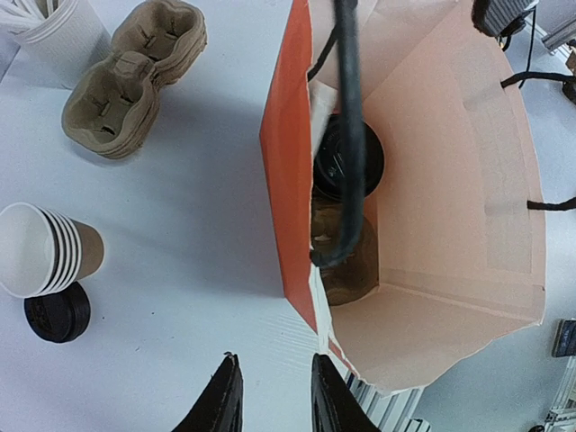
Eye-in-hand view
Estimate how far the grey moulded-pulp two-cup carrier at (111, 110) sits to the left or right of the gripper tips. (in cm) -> It's 21.3 cm left.
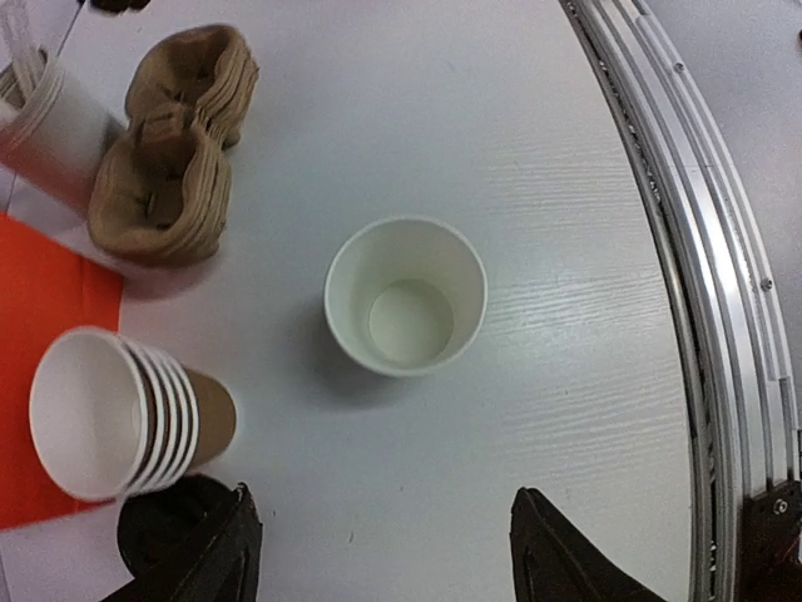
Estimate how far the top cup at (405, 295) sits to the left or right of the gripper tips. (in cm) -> It's 1.2 cm right.
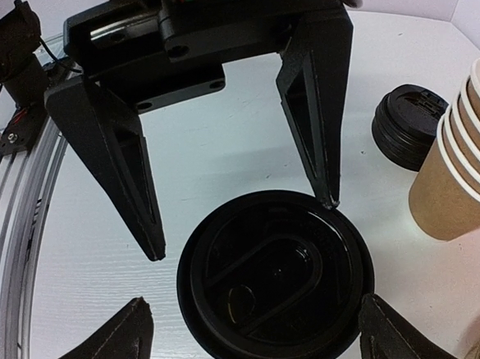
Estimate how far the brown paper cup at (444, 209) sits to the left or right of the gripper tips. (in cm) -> It's 13.5 cm right.
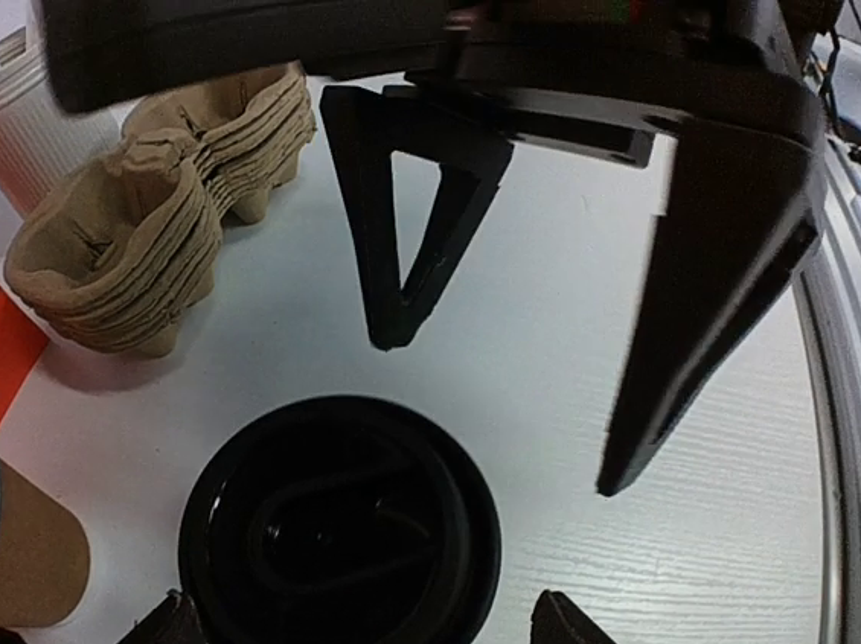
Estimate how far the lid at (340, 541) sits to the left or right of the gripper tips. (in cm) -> It's 0.7 cm left.
